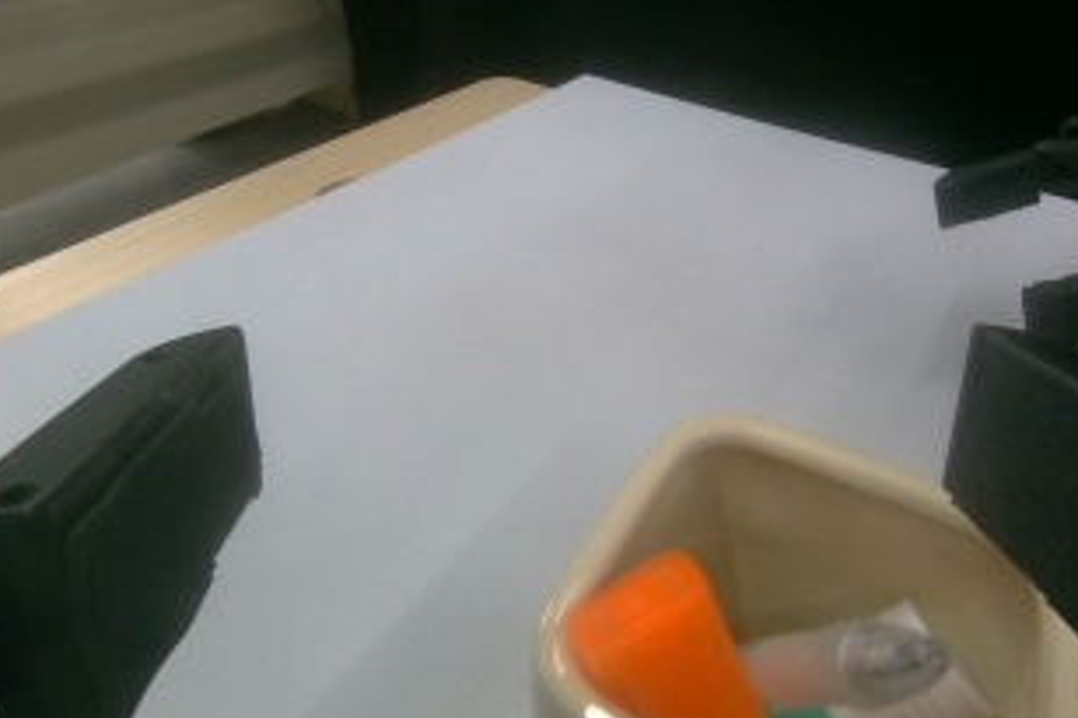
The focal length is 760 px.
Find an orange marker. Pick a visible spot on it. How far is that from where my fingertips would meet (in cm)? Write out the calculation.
Where the fingertips would meet: pixel (595, 352), depth ≈ 11.2 cm
Orange marker: pixel (652, 642), depth ≈ 12.1 cm
Ahead = object depth − fingertip depth = 12.1 − 11.2 = 0.9 cm
Right of the fingertips ≈ 1.0 cm
Down from the fingertips ≈ 4.7 cm
Straight-line distance = √(ahead² + right² + down²) = √(0.9² + 1.0² + 4.7²) = 4.9 cm
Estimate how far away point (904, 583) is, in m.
0.163
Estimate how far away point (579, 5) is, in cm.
104.8
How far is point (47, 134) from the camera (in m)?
1.350
